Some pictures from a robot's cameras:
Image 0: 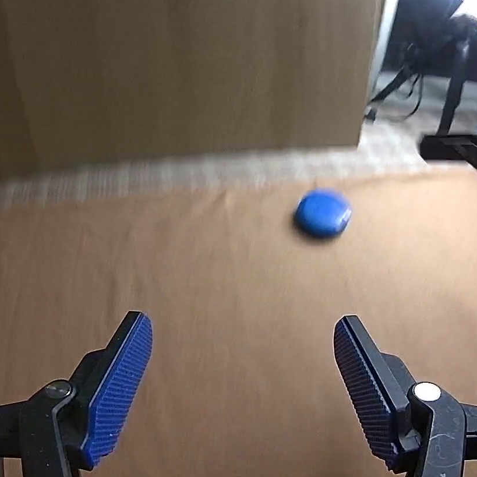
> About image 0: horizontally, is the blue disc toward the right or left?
Right
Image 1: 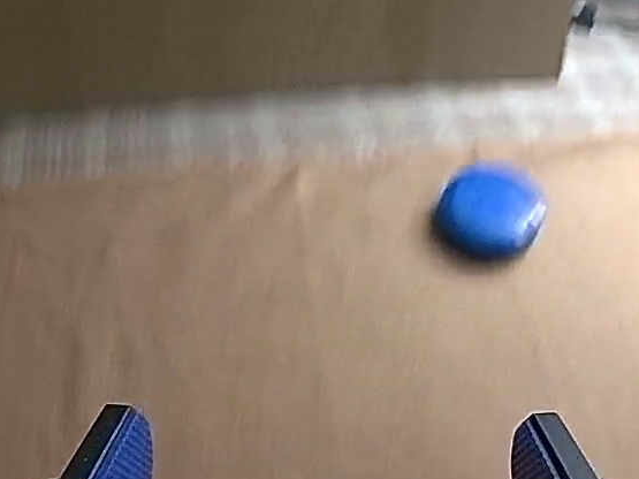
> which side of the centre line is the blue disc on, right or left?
Right
